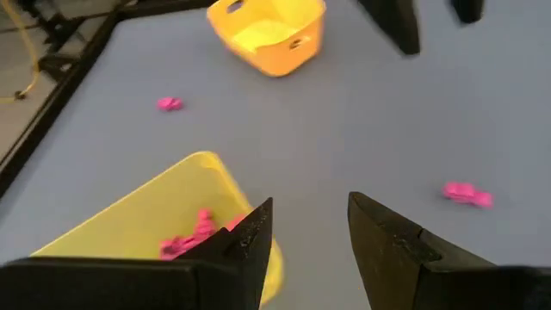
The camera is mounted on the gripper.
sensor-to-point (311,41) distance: 35.2cm.
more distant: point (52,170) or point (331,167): Point (52,170).
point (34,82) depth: 217.3cm.
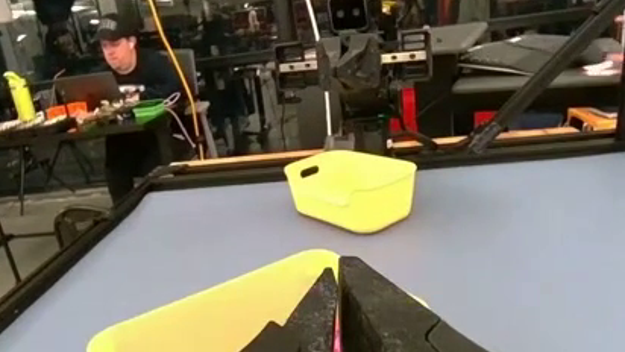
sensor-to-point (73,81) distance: 223.2cm.
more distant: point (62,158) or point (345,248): Point (62,158).
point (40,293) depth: 49.2cm.
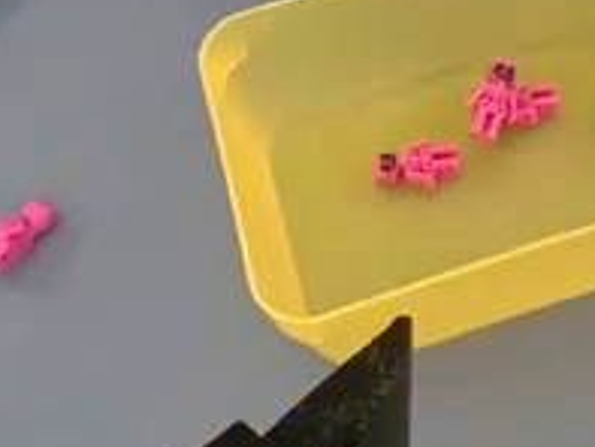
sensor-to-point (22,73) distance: 45.8cm.
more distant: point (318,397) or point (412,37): Point (412,37).
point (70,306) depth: 39.7cm.
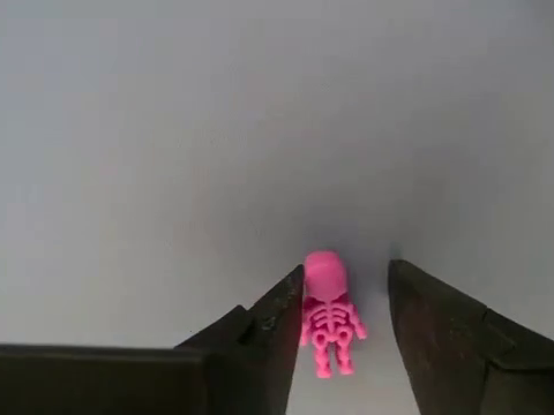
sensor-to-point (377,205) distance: 9.6cm.
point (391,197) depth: 9.5cm.
